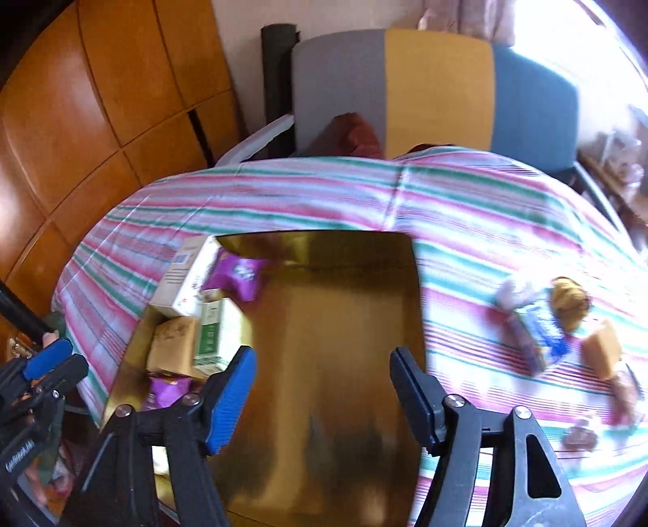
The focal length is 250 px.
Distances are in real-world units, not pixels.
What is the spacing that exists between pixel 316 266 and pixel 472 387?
0.688 feet

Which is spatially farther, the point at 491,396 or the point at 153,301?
the point at 153,301

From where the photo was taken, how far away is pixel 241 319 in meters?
0.243

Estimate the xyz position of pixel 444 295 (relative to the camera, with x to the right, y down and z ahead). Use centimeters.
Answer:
(12.9, 1.3, 24.0)

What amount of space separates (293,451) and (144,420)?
147mm

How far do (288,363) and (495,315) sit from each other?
0.220 meters

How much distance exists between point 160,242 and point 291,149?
76.2 centimetres

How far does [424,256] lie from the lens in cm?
27.5

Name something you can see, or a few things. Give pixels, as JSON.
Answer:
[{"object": "brown muffin", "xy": [569, 302]}, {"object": "blue-white packet", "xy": [543, 328]}]

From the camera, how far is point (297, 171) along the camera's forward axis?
439 millimetres

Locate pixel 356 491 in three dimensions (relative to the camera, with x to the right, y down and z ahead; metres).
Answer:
(0.027, 0.162, 0.143)

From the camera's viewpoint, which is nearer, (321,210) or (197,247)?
(197,247)

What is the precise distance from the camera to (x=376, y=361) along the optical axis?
0.691 feet

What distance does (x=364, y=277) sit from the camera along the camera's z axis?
0.268 metres

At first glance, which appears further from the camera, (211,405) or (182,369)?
(182,369)

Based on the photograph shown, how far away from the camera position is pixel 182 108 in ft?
2.612

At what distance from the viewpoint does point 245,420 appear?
193 mm

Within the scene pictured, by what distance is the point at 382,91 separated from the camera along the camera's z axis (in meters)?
0.647
